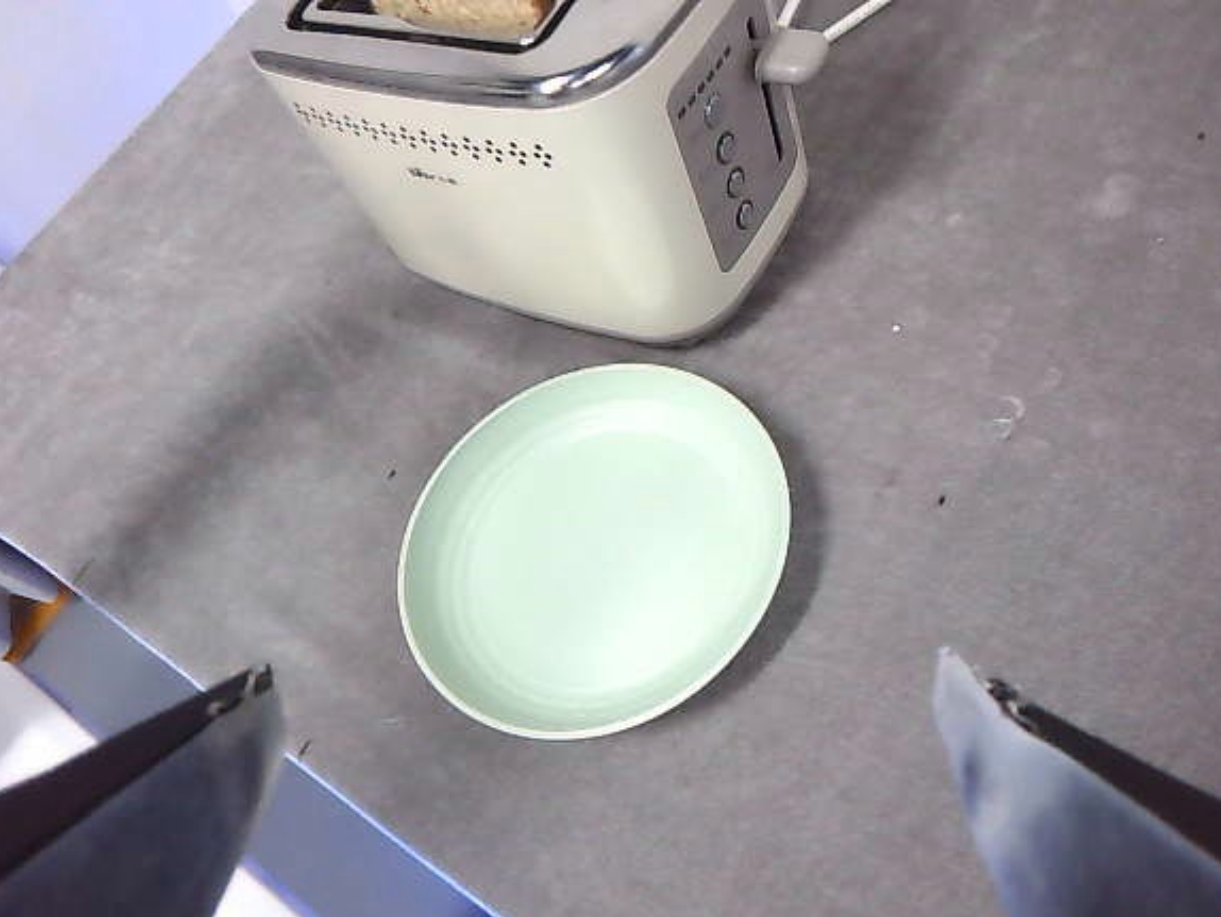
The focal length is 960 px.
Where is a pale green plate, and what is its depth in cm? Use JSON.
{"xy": [594, 554], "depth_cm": 47.4}
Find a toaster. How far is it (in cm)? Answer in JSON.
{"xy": [594, 171], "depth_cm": 40.4}
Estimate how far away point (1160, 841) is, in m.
0.09
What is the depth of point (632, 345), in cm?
53.6
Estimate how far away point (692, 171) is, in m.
0.42
